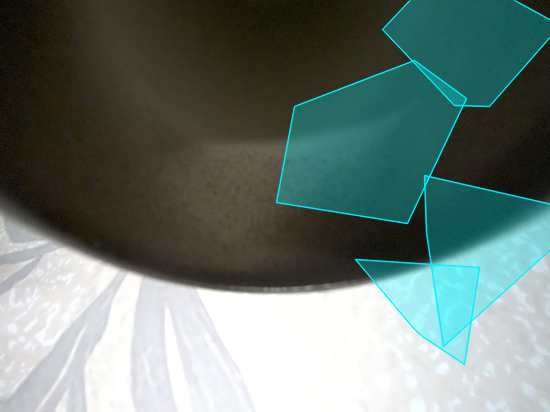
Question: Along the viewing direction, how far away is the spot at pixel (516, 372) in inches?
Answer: about 5.9 inches

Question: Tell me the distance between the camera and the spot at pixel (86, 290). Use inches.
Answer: about 7.9 inches

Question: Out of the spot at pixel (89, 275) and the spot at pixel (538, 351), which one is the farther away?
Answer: the spot at pixel (89, 275)

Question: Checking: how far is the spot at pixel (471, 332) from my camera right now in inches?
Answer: about 6.4 inches

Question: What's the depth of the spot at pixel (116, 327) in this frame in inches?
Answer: about 7.2 inches

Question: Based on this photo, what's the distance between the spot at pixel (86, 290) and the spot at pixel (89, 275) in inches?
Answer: about 0.5 inches

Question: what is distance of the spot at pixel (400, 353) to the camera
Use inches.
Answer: about 6.3 inches

